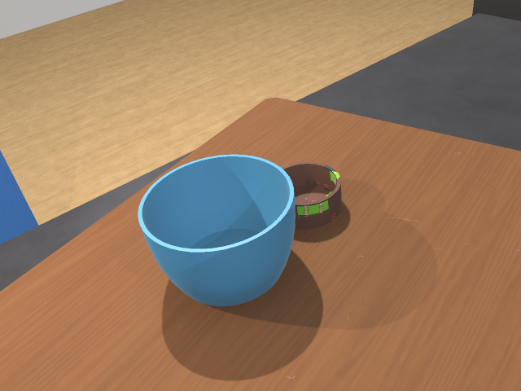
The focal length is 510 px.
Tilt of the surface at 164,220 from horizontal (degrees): 81 degrees
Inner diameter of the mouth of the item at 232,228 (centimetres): 12.5 cm
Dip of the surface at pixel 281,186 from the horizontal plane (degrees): 87 degrees
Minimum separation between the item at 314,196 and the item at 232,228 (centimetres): 0.9 cm
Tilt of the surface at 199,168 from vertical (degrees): 1 degree
